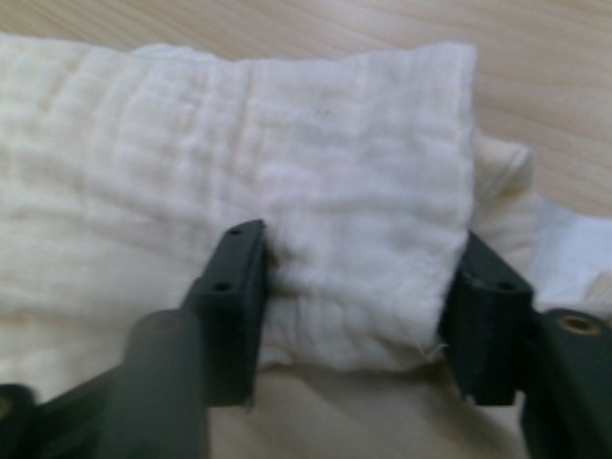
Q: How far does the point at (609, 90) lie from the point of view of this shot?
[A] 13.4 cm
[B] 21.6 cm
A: A
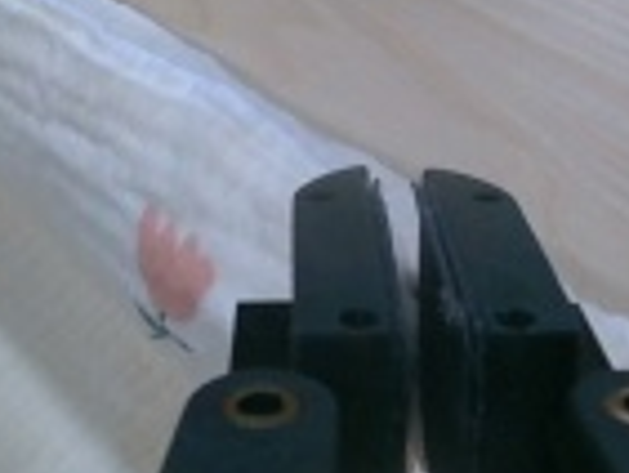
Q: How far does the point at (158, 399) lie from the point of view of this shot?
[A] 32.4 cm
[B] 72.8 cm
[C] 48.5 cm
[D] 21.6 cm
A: D
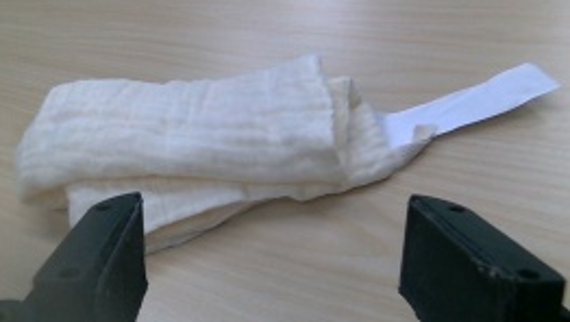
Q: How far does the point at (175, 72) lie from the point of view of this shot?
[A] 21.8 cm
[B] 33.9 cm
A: B
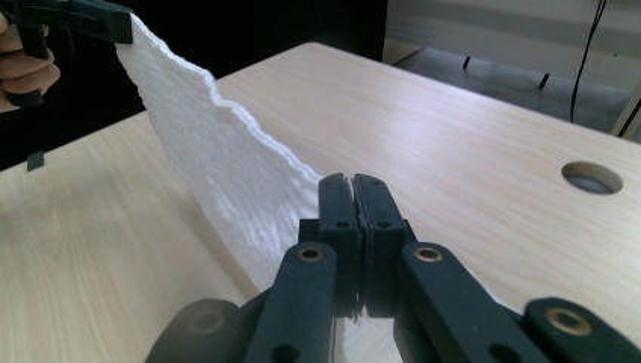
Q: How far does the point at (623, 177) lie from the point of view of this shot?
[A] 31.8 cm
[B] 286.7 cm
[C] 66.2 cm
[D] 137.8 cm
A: A
